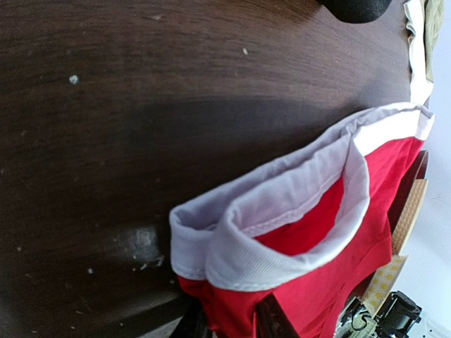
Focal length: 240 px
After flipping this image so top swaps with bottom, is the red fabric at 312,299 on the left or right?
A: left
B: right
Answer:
B
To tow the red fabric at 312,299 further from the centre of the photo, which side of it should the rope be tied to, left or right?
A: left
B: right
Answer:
B
